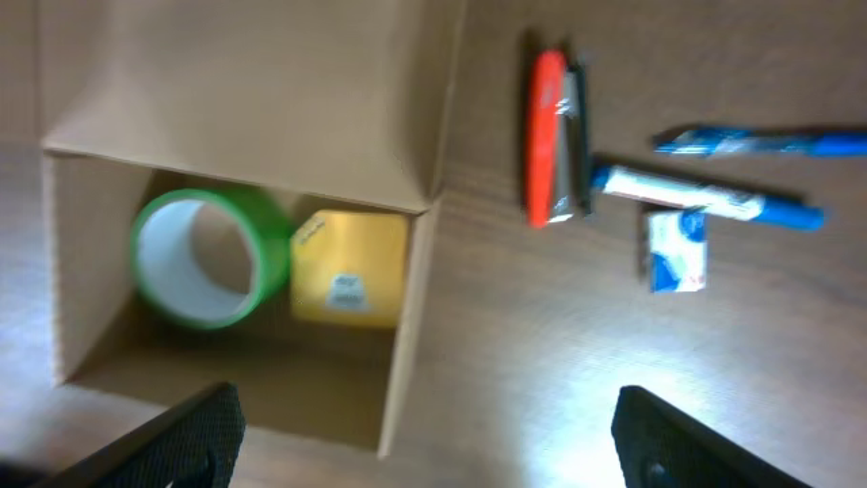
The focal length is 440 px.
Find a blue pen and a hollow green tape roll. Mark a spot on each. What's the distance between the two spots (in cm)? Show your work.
Blue pen: pixel (682, 194), depth ≈ 27.1 cm
Hollow green tape roll: pixel (203, 305), depth ≈ 29.8 cm
Offset in the image plane ≈ 31.9 cm
Depth offset = 29.8 - 27.1 = 2.7 cm
Distance = √(offset in the image plane² + depth offset²) = √(31.9² + 2.7²) = 32.0 cm
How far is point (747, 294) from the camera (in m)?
0.294
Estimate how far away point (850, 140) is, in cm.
25.9
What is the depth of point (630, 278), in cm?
29.9
